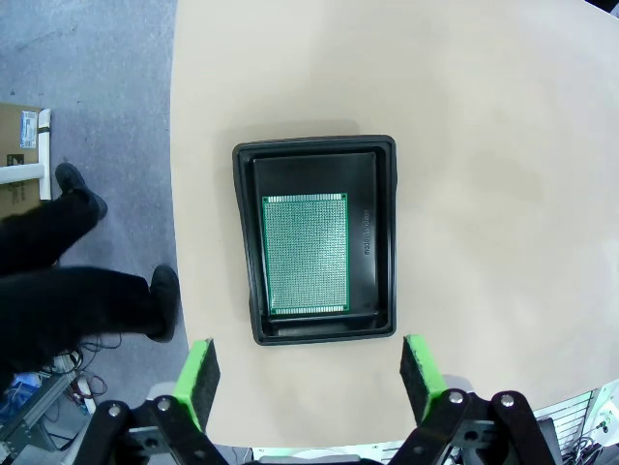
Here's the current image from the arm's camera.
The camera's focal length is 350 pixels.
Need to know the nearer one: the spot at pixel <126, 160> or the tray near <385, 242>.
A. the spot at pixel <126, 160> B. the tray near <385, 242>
B.

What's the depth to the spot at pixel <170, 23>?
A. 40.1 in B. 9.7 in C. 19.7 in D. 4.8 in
A.

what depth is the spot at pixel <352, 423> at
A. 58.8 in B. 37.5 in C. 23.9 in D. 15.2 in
D.

